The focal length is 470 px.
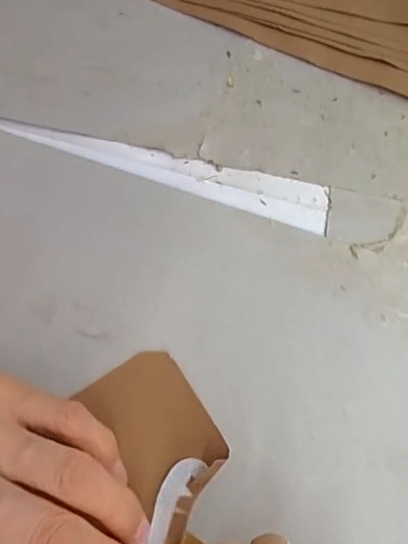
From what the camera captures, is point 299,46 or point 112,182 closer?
point 112,182

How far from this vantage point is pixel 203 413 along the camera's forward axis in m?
0.23

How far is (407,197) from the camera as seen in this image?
0.898 feet

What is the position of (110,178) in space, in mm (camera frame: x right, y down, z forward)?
(-55, -57, 280)

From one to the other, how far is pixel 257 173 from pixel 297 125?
0.05 meters

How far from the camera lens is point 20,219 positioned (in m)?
0.27

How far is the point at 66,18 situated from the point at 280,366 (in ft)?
0.93

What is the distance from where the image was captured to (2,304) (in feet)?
0.85

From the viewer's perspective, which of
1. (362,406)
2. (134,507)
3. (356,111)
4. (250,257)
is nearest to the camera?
(134,507)

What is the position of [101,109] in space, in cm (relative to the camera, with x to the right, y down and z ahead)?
(-6.7, -10.7, 30.2)

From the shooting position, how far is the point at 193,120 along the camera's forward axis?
0.980 feet

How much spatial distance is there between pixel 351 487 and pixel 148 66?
278 millimetres

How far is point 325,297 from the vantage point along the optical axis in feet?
0.82

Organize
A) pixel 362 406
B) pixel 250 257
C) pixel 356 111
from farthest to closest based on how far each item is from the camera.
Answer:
pixel 356 111 > pixel 250 257 > pixel 362 406

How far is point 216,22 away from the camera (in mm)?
335

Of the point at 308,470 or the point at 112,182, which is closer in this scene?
the point at 308,470

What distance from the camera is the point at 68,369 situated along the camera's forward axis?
0.25 meters

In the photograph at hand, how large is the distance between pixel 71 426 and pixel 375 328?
0.494 ft

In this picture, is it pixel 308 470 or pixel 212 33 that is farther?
pixel 212 33

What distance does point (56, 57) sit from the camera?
1.046 feet

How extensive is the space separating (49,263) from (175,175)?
0.09 meters

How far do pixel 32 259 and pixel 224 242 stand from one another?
105mm

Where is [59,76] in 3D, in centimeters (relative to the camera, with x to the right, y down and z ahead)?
(-9.7, -13.3, 31.2)
